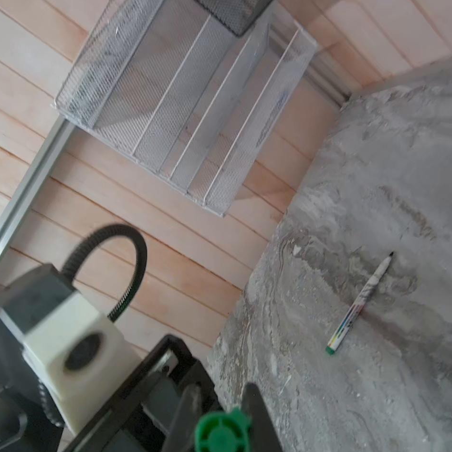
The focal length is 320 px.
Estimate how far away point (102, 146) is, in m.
0.591
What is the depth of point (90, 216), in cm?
60.8
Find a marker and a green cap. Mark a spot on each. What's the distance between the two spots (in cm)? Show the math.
Marker: at (358, 305), depth ~ 38.9 cm
Green cap: at (221, 430), depth ~ 7.3 cm
Offset in the image plane ~ 17.5 cm
Depth offset = 38.9 - 7.3 = 31.6 cm
Straight-line distance = sqrt(offset in the image plane**2 + depth offset**2) = sqrt(17.5**2 + 31.6**2) = 36.1 cm
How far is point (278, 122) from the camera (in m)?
0.671
